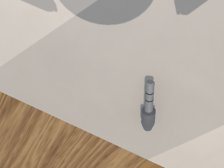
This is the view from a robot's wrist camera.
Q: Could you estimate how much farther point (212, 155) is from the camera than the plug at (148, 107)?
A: roughly 4.6cm
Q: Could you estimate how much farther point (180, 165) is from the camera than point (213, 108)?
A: roughly 5.6cm
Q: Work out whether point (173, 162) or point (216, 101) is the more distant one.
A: point (173, 162)
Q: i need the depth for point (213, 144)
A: roughly 28.1cm
